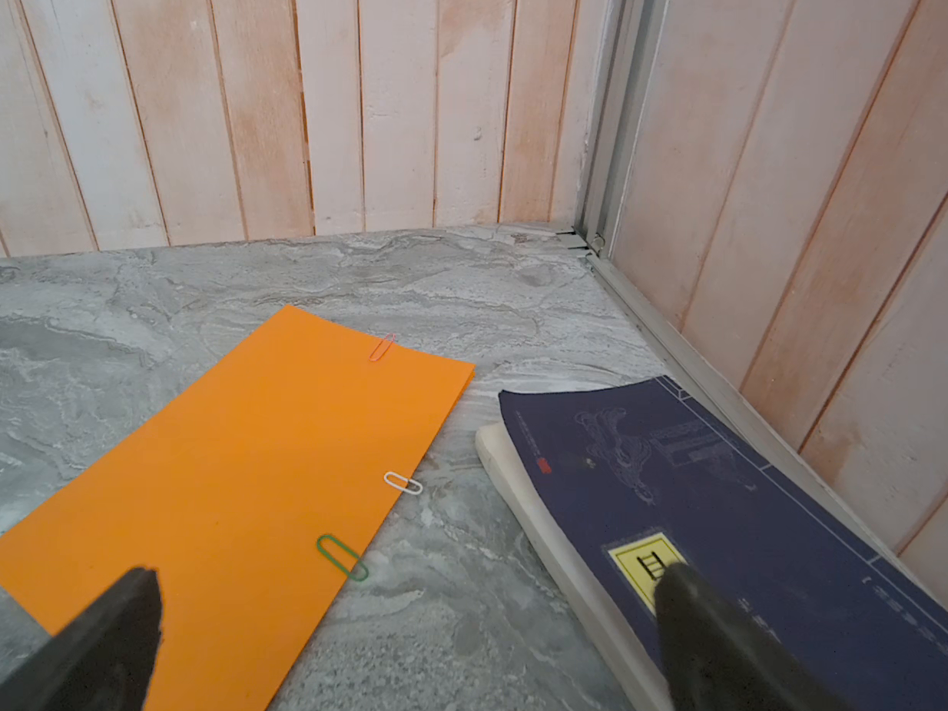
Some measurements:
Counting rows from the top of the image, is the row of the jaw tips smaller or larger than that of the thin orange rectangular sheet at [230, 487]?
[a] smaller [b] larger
[b]
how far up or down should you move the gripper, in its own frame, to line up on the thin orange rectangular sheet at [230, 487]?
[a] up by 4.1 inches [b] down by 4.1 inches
[b]
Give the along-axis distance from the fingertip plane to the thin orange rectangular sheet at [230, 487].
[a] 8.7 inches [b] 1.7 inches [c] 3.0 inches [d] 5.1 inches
[d]
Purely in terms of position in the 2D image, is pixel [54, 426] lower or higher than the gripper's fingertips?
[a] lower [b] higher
[b]
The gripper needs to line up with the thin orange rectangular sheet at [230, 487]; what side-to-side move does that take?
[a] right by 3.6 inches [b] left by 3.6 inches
[b]
